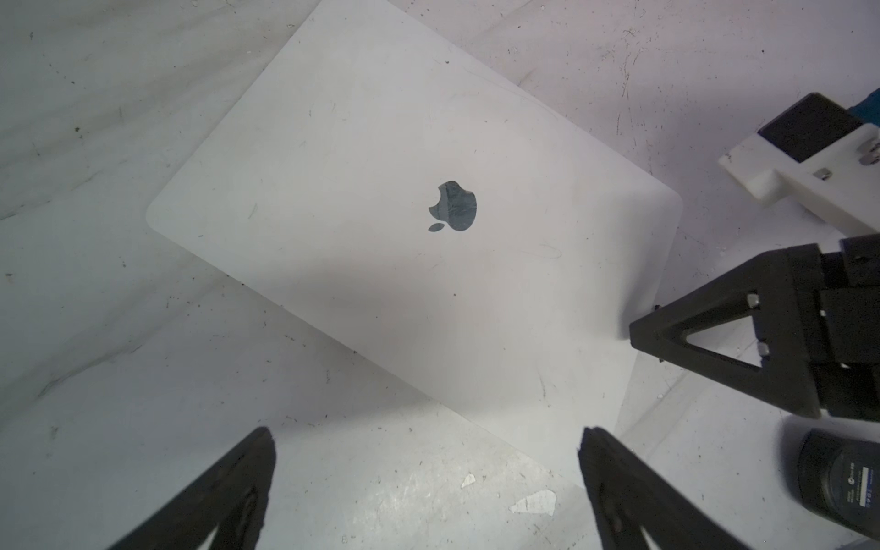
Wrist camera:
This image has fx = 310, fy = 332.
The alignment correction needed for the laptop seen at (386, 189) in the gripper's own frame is 3.0 centimetres left and 4.2 centimetres up.
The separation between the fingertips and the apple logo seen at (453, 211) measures 14.1 centimetres.
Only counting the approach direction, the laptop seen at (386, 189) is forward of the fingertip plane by 13.9 centimetres.
